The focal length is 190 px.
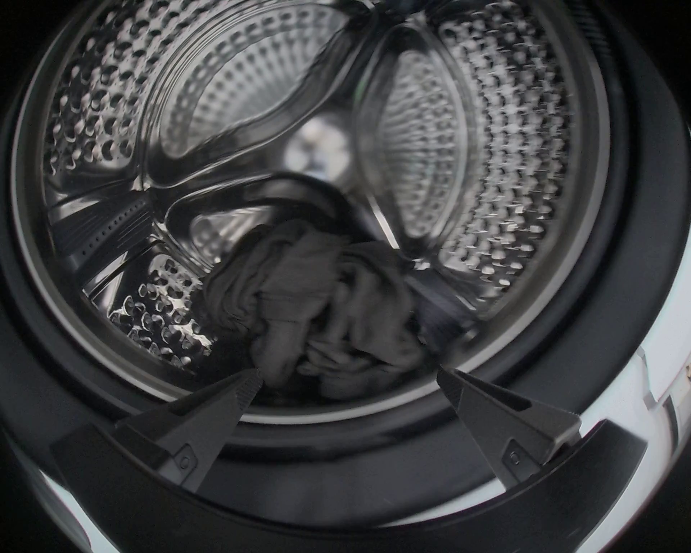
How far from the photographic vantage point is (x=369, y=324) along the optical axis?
11.4cm

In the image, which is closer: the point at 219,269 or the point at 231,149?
the point at 219,269

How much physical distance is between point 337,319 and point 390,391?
0.194 ft

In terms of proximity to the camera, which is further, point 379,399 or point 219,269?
point 219,269

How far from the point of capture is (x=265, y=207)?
0.730 ft

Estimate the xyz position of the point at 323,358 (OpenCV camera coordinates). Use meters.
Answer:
(-0.013, 0.051, 0.111)

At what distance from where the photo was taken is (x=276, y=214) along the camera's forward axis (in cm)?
23.1

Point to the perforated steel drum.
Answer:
(503,143)

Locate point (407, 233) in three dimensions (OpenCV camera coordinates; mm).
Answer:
(106, -72, 299)

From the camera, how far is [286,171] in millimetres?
194

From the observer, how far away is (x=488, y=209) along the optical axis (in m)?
0.23

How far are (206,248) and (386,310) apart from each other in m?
0.27

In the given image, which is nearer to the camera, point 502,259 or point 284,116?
point 284,116

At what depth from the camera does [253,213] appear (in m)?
0.23

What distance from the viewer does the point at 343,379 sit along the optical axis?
10.6cm

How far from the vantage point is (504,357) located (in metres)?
0.09

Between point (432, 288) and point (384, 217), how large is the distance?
0.12 metres
